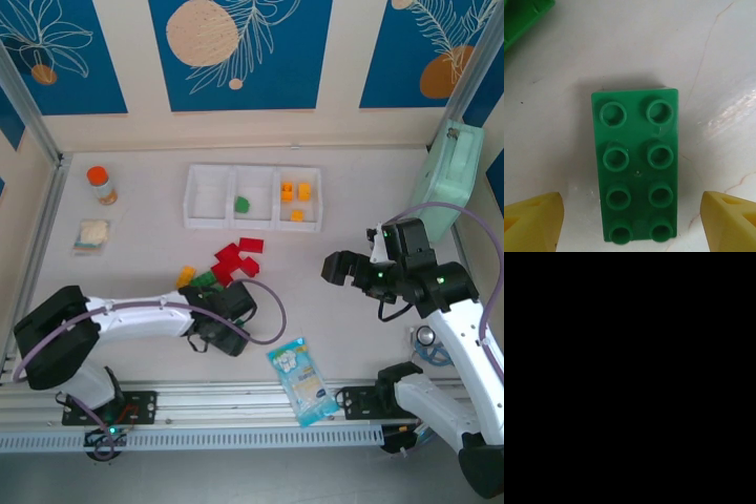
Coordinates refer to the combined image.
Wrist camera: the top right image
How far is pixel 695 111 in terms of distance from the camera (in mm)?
96

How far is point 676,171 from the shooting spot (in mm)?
81

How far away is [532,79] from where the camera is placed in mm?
91

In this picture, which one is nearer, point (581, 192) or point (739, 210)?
point (739, 210)

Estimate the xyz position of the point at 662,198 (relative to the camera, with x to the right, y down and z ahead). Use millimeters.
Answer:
(13, 29, 82)

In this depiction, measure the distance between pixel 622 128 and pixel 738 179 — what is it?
0.229ft

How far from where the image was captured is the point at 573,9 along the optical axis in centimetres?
8.5

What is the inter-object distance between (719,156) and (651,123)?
47 millimetres

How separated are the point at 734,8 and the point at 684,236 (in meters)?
0.11

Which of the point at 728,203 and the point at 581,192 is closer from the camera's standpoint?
the point at 728,203

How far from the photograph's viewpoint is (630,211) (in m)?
0.08

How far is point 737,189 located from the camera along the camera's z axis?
0.11m

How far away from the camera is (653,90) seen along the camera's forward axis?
74 mm

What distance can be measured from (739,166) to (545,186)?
0.321 ft

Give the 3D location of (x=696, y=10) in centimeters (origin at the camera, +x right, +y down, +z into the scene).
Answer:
(2.8, -4.9, 8.7)

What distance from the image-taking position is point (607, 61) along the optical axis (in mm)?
90

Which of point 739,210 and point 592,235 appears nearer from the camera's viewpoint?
point 739,210

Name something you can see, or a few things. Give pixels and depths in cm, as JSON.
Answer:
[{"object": "studded brick", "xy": [636, 165], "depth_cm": 8.0}, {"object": "pale worktop", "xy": [743, 63], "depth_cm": 9.2}]
